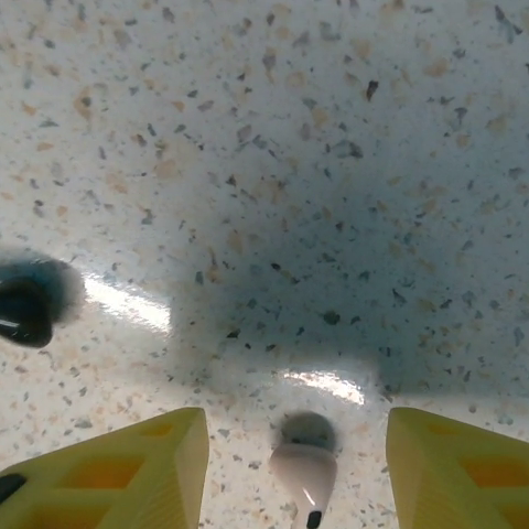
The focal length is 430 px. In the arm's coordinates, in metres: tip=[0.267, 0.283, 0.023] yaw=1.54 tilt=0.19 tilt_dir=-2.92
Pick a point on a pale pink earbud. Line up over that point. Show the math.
Pale pink earbud: pixel (303, 468)
Going straight down, the gripper lands at: (298, 398)
Error right in the image: about 0.001 m
Error up in the image: about -0.015 m
Image right, in the arm's axes = (cos(yaw), sin(yaw)) = (cos(1.54), sin(1.54)) = (0.031, 1.000)
Image up, in the arm's axes = (-sin(yaw), cos(yaw)) = (-1.000, 0.031)
Move = error right * image right + error up * image up = 0.001 * (0.031, 1.000) + (-0.015) * (-1.000, 0.031) = (0.015, 0.001) m
Target = tip + move = (0.267, 0.283) + (0.015, 0.001) = (0.282, 0.284) m
Length of the move = sqrt(0.015^2 + 0.001^2) = 0.015 m
Lined up to begin with (within 0.02 m)? 0.015 < 0.02, so yes
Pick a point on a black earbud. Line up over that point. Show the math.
Black earbud: pixel (3, 304)
Going straight down, the gripper lands at: (298, 398)
Error right in the image: about -0.063 m
Error up in the image: about 0.027 m
Image right, in the arm's axes = (cos(yaw), sin(yaw)) = (cos(1.54), sin(1.54)) = (0.031, 1.000)
Image up, in the arm's axes = (-sin(yaw), cos(yaw)) = (-1.000, 0.031)
Move = error right * image right + error up * image up = -0.063 * (0.031, 1.000) + 0.027 * (-1.000, 0.031) = (-0.029, -0.062) m
Target = tip + move = (0.267, 0.283) + (-0.029, -0.062) = (0.238, 0.221) m
Length of the move = sqrt((-0.029)^2 + (-0.062)^2) = 0.068 m
Lined up to begin with (within 0.02 m)? 0.068 >= 0.02, so no
